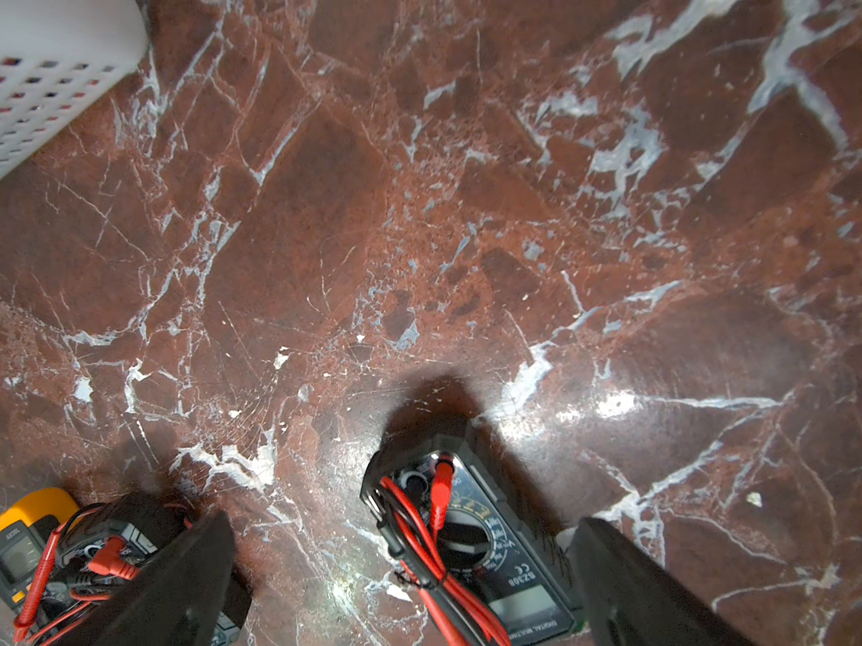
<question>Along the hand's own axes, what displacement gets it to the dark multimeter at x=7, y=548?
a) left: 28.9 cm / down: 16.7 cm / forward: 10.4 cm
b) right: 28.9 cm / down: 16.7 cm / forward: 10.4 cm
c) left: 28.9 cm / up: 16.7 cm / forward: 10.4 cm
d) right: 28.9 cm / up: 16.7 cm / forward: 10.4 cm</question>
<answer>a)</answer>
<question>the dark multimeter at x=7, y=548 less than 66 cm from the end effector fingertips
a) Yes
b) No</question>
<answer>a)</answer>
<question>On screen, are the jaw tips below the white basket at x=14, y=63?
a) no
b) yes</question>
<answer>b)</answer>
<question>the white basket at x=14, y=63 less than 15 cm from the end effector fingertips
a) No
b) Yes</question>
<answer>a)</answer>
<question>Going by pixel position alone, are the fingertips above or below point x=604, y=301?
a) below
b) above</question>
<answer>a)</answer>
